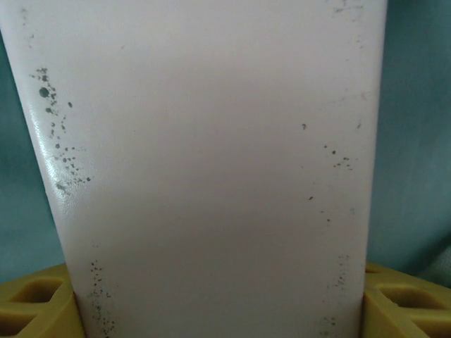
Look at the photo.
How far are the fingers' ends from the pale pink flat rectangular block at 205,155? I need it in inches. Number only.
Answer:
2.0
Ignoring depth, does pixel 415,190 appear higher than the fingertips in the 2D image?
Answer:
yes
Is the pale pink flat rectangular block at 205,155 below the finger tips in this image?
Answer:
no
